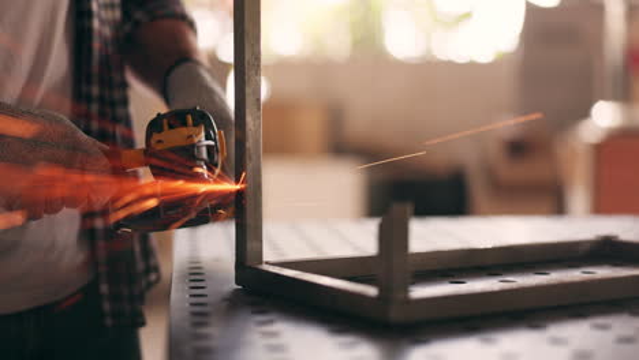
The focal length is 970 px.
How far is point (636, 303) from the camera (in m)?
1.286
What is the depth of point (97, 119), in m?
1.688
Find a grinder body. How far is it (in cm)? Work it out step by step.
Location: (176, 165)
Edges: (161, 229), (194, 108)
Size in the image = √((194 − 161)² + (229 − 108)²) = 125 px
True size ≈ 17.0 cm
Depth = focal length × true size / size in the image = 970 × 17.0 / 125 = 131.9 cm
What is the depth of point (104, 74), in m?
1.696
